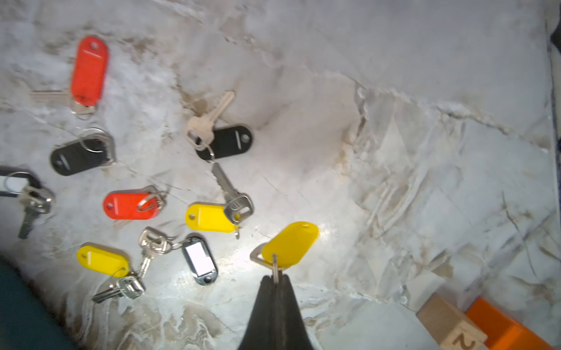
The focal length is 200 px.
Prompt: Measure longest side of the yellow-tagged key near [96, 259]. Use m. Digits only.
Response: 0.049

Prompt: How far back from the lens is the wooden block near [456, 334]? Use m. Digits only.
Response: 0.164

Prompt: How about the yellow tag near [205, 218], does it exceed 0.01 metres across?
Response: yes

